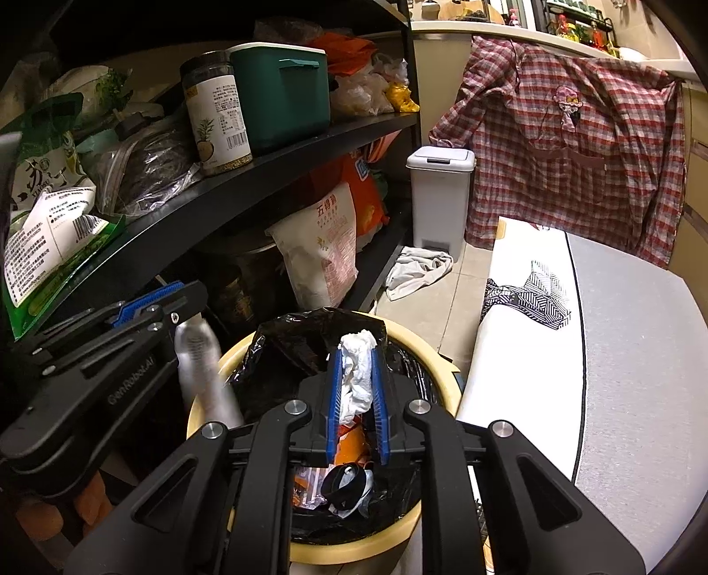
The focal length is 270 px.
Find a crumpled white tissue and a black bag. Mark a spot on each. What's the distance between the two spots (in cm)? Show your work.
Crumpled white tissue: at (358, 376), depth ≈ 11.5 cm
Black bag: at (305, 340), depth ≈ 32.4 cm
Offset in the image plane ≈ 6.5 cm
Depth offset = 32.4 - 11.5 = 20.9 cm
Straight-line distance = √(offset in the image plane² + depth offset²) = √(6.5² + 20.9²) = 21.9 cm
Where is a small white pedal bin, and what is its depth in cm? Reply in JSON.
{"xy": [437, 199], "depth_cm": 75.3}
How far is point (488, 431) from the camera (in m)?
0.07
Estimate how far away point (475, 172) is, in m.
0.80
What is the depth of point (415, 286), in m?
0.79
